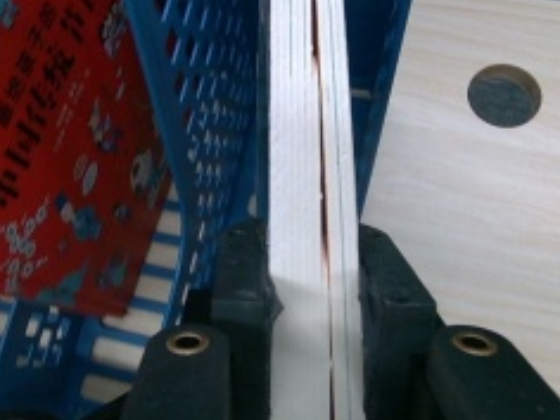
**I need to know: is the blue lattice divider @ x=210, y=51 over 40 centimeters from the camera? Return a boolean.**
False

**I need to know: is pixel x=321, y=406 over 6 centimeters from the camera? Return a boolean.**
True

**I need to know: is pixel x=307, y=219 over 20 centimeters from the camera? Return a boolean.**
False

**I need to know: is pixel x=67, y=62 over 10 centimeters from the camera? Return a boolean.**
True

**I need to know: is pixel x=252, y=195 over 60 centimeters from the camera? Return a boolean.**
False

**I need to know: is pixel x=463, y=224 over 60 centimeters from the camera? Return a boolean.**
False

